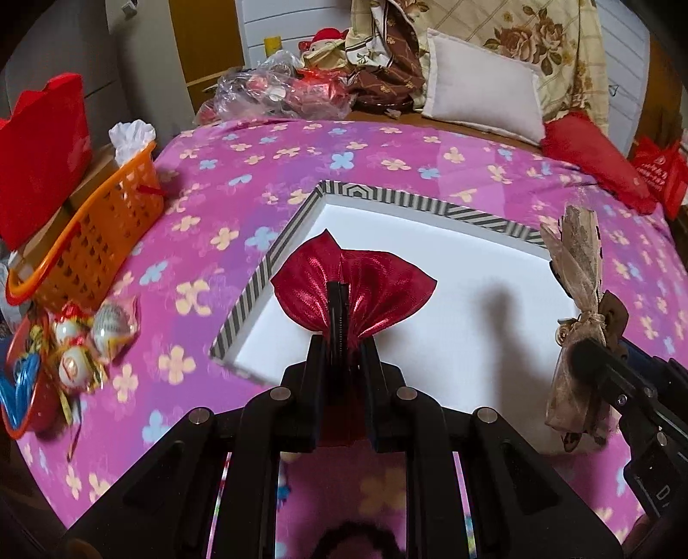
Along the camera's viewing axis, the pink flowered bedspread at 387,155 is 405 millimeters out.
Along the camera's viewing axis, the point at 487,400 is 172 millimeters out.
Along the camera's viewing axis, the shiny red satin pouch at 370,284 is 123 millimeters out.
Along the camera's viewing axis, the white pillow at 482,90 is 544 millimeters out.
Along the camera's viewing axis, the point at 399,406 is 74 millimeters out.
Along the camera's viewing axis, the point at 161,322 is 232 millimeters out.
